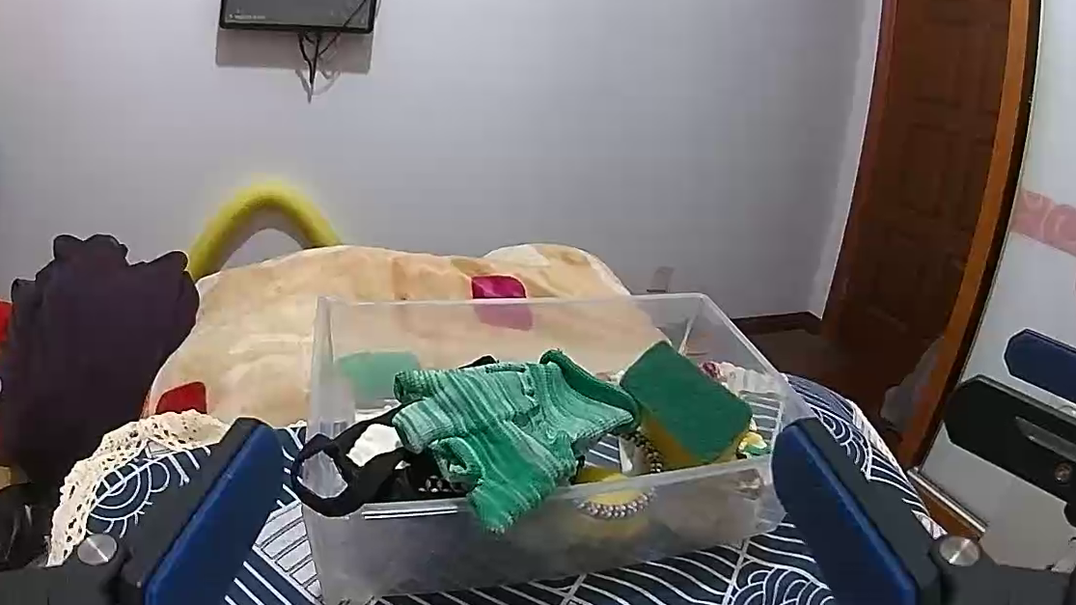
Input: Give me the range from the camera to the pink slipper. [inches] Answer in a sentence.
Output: This image doesn't seem to have a pink slipper in it.
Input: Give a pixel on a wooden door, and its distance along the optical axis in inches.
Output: (934,96), 69.2 inches
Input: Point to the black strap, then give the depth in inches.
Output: (326,473), 8.5 inches
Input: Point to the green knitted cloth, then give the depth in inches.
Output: (510,429), 8.9 inches
